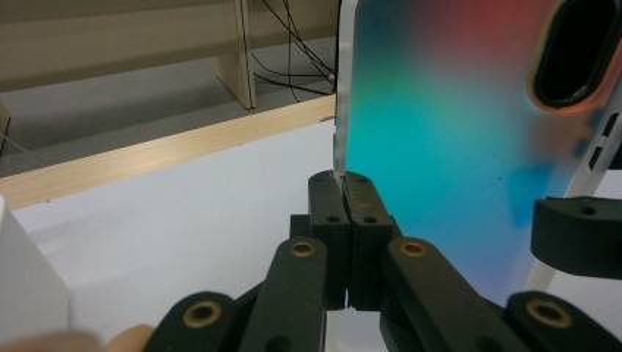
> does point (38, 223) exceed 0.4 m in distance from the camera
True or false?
False
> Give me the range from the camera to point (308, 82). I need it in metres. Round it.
1.91 m
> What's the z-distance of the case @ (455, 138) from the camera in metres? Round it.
0.12 m
